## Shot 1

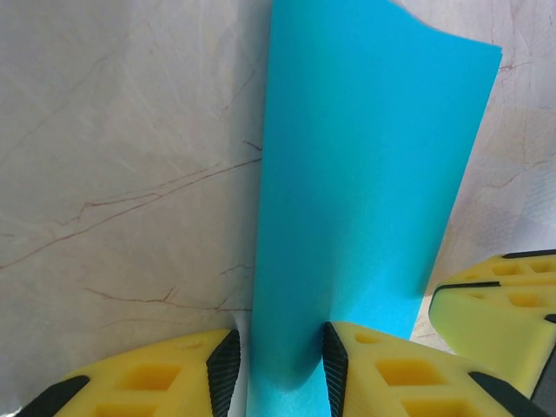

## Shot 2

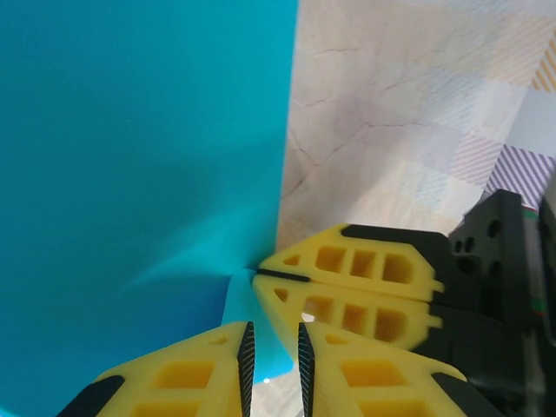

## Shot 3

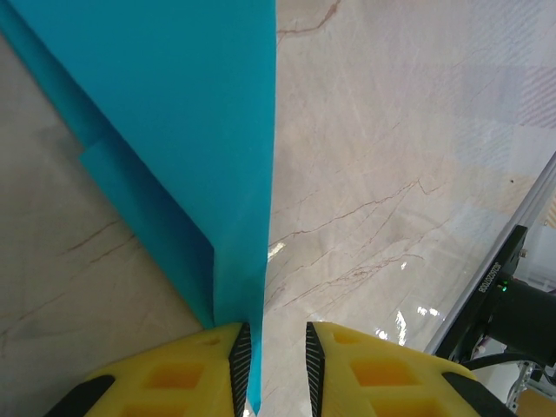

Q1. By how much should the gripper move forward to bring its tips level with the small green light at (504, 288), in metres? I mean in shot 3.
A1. 0.19

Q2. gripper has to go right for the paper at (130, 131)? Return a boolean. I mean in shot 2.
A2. False

